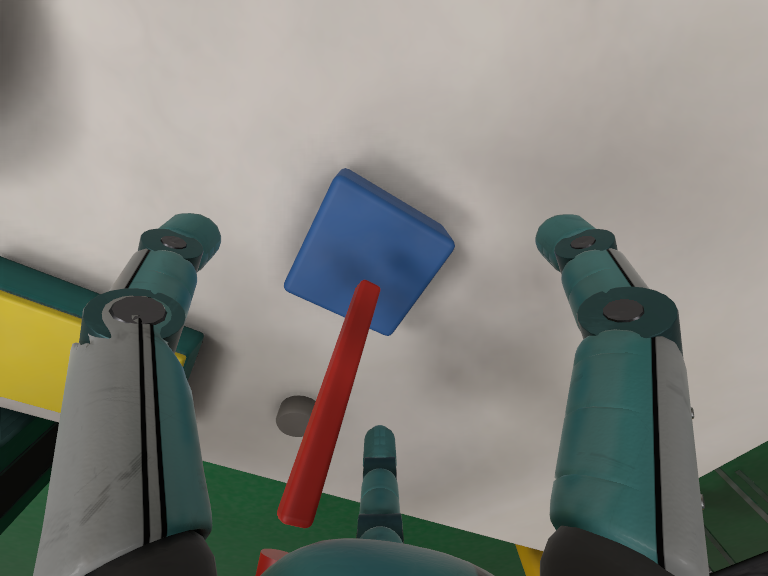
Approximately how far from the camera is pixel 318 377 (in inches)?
13.30

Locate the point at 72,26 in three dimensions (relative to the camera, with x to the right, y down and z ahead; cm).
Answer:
(-19.9, -16.7, 18.6)

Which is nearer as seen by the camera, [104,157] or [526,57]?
[526,57]

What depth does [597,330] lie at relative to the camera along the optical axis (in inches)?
2.64

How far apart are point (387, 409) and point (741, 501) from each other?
10.900 ft

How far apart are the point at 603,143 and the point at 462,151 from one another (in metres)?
0.111

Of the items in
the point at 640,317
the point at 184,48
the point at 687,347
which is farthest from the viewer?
the point at 687,347

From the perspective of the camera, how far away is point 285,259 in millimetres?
267

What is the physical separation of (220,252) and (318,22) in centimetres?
18.9

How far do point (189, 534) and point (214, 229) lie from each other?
0.099 m

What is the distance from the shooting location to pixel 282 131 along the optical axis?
0.714 feet

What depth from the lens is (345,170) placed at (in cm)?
21.4

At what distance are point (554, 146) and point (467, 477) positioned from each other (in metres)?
0.457

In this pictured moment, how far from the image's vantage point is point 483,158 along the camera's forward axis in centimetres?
23.1

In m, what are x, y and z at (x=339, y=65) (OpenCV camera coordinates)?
(-0.031, -0.153, 0.200)

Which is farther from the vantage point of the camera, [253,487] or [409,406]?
[253,487]

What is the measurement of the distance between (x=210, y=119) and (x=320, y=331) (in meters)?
0.202

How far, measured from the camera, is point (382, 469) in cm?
14.7

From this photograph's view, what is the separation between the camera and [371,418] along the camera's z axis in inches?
14.75

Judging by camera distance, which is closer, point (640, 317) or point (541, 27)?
point (640, 317)

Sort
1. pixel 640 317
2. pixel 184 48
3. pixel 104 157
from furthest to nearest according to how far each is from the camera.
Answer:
pixel 104 157 → pixel 184 48 → pixel 640 317

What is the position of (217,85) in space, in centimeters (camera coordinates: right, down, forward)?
(-11.6, -14.1, 20.3)

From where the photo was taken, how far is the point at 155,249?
0.087 m
